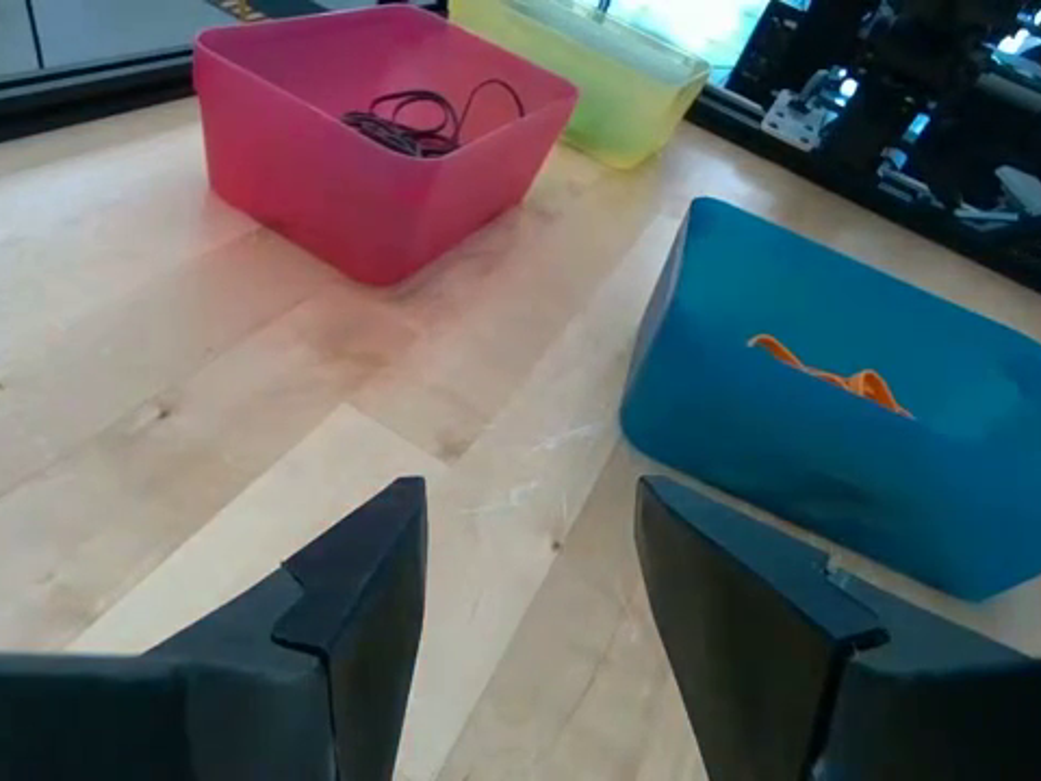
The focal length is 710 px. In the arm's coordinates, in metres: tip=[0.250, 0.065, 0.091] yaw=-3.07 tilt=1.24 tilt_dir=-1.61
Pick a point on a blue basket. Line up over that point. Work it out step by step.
Blue basket: at (979, 491)
Where the gripper would land: (386, 779)
Offset right in the image ≈ 0.190 m
Offset up in the image ≈ 0.096 m
Image right, in the arm's axes = (cos(yaw), sin(yaw)) = (cos(-3.07), sin(-3.07)) = (-0.997, -0.072)
Image up, in the arm's axes = (-sin(yaw), cos(yaw)) = (0.072, -0.997)
Move = offset right × image right + offset up × image up = 0.190 × (-0.997, -0.072) + 0.096 × (0.072, -0.997) = (-0.183, -0.109) m
New position = tip + move = (0.250, 0.065) + (-0.183, -0.109) = (0.067, -0.044) m
Distance to move = √((-0.183)² + (-0.109)²) = 0.213 m
Lined up to begin with (within 0.02 m)? 0.213 ≥ 0.02, so no
